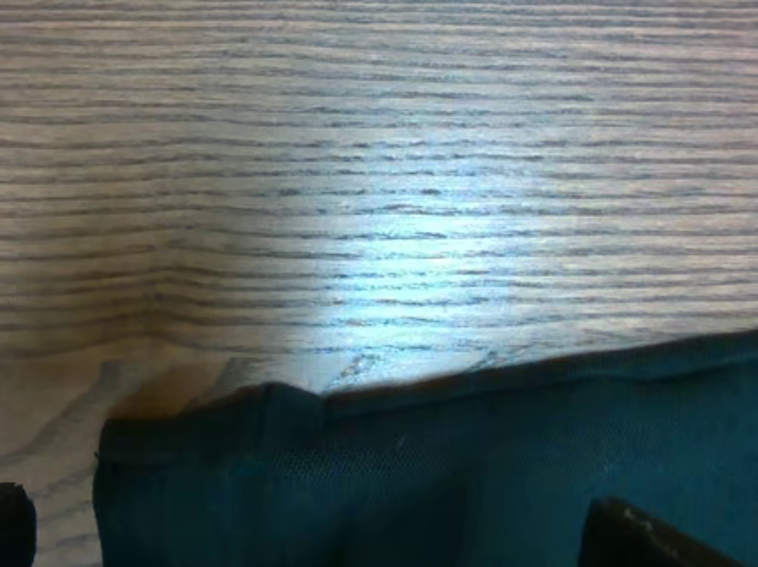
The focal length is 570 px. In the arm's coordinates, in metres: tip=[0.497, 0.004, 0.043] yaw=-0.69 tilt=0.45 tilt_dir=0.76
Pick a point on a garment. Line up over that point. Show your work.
Garment: pixel (367, 509)
Spot straight below the gripper: (297, 451)
Offset right in the picture ≈ 0.018 m
Offset up in the picture ≈ -0.015 m
Picture right, in the arm's axes = (cos(yaw), sin(yaw)) = (cos(-0.69), sin(-0.69)) = (0.771, -0.637)
Picture up, in the arm's axes = (-sin(yaw), cos(yaw)) = (0.637, 0.771)
Move = offset right * picture right + offset up * picture up = 0.018 * (0.771, -0.637) + (-0.015) * (0.637, 0.771) = (0.004, -0.023) m
Goal = tip + move = (0.497, 0.004) + (0.004, -0.023) = (0.501, -0.019) m
Length of the move = sqrt(0.004^2 + (-0.023)^2) = 0.023 m
Lined up before moving (within 0.02 m)? 0.023 >= 0.02, so no
